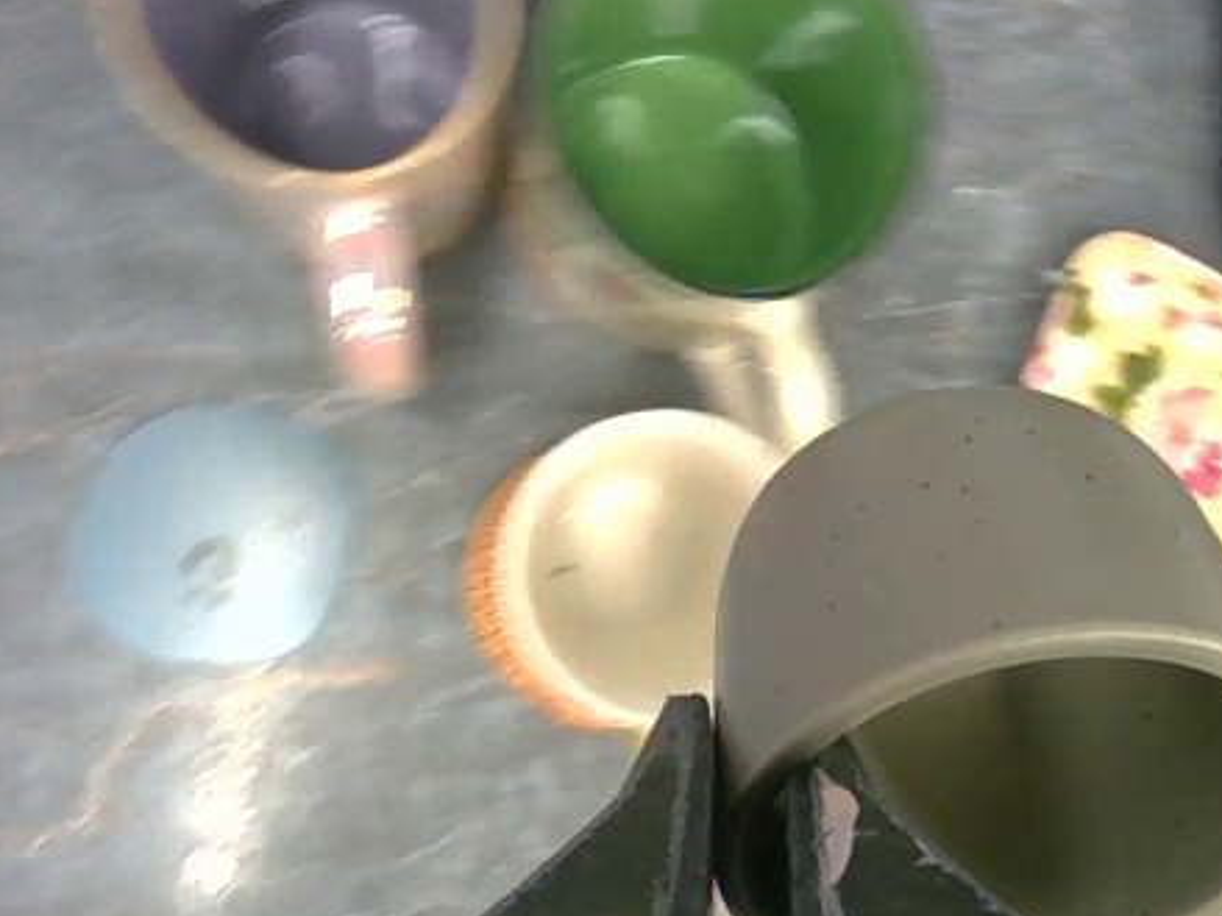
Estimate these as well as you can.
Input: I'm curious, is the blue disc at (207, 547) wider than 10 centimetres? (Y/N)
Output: N
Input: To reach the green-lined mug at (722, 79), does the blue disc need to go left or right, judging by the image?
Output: right
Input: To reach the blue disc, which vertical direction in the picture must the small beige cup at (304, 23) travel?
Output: down
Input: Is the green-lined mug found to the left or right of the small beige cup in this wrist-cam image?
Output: right
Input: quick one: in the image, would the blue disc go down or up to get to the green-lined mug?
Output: up
